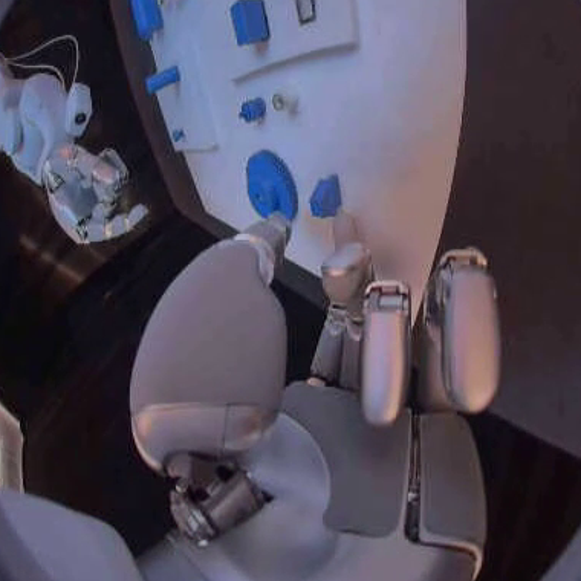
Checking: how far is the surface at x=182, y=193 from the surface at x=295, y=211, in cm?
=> 40.6
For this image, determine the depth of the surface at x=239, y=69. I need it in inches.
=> 4.8
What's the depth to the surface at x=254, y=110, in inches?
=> 5.3
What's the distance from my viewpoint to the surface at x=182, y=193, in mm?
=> 452
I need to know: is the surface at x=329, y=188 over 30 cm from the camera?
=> no
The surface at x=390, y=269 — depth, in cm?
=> 14.8
